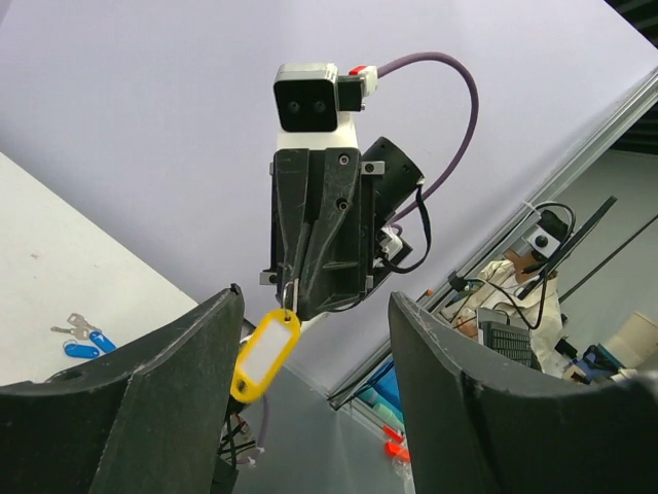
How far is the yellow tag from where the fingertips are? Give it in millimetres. Close to 56 millimetres.
